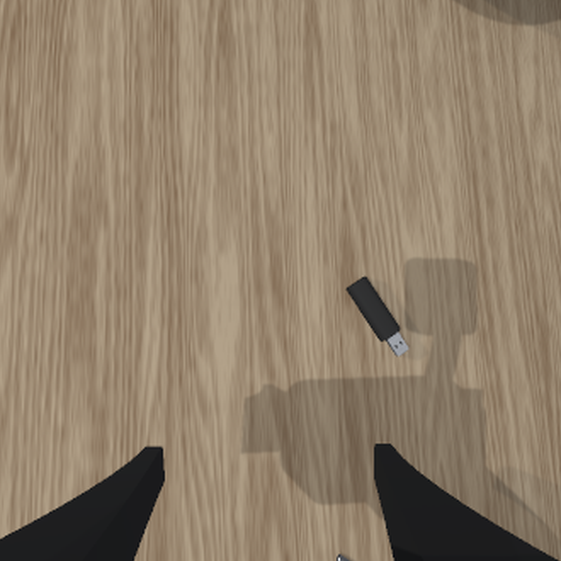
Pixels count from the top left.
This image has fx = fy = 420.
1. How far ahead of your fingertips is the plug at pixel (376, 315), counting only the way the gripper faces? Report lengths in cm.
About 11.0 centimeters
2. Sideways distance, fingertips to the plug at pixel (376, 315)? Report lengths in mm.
Right 55 millimeters
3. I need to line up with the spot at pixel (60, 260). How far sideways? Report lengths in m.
Left 0.125 meters
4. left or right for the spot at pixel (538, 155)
Right
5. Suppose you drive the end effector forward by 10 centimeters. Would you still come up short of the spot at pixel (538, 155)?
Yes
